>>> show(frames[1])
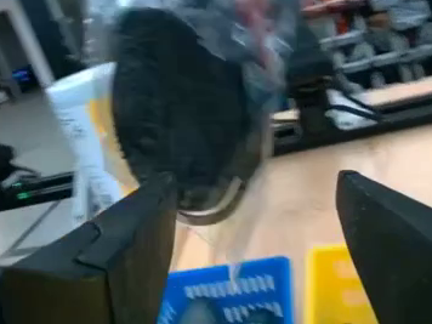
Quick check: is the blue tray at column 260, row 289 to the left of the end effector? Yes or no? No.
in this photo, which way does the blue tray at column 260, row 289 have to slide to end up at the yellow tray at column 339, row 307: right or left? Right.
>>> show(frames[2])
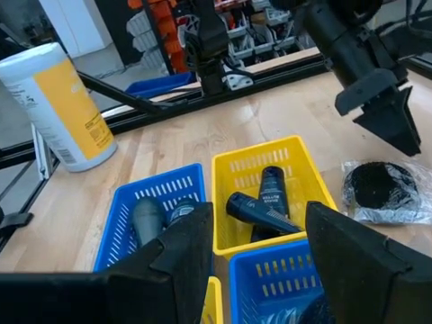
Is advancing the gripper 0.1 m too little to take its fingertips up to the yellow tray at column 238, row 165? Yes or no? Yes.
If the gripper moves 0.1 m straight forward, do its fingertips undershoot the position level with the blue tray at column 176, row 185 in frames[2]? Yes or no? Yes.
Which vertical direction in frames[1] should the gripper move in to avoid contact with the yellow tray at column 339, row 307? Up.
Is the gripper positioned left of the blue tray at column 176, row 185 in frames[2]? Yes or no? No.
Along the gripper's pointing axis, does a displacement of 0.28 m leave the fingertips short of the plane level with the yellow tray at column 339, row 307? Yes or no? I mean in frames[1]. No.
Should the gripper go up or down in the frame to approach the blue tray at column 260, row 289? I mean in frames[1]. Down.
